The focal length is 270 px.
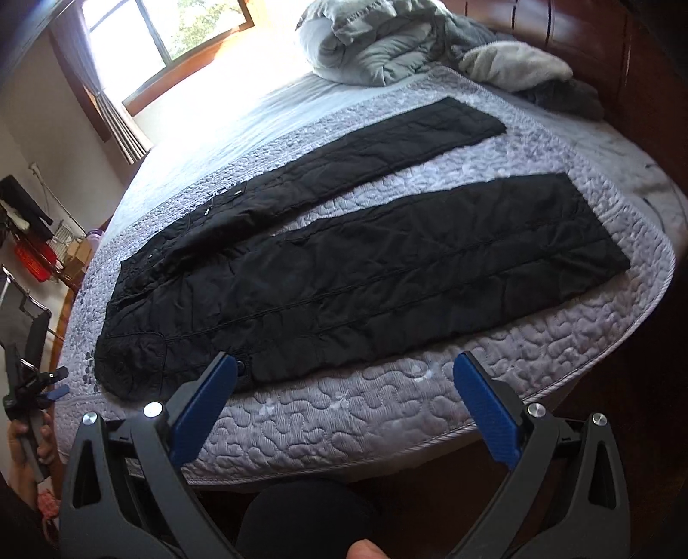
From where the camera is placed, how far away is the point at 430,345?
260mm

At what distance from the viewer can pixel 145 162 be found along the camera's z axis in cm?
111.9

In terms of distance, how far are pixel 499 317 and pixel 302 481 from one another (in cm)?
27.9

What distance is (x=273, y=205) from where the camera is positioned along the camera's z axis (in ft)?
1.35

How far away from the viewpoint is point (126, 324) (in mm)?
367

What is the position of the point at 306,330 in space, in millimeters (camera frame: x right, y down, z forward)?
(-45, 56, 300)

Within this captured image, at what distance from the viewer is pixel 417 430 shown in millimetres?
222

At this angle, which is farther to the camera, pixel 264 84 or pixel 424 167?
pixel 264 84

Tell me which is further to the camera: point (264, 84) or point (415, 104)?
point (264, 84)

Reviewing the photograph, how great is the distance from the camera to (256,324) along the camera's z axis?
12.49 inches

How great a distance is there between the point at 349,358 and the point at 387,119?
53.3 cm

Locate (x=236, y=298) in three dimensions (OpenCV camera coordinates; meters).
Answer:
(-0.151, 0.023, 0.343)

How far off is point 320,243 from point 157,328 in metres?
0.30

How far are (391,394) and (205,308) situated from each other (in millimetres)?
282

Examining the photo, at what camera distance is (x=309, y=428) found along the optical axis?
0.24m

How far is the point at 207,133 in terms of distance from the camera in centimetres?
99.9

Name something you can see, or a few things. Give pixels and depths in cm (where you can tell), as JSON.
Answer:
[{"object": "pants", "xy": [344, 267], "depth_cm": 32.7}, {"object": "pale fleece", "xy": [516, 64]}, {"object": "wooden headboard", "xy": [602, 38]}, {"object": "bedspread", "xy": [387, 422], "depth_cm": 23.0}]

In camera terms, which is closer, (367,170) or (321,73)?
(367,170)
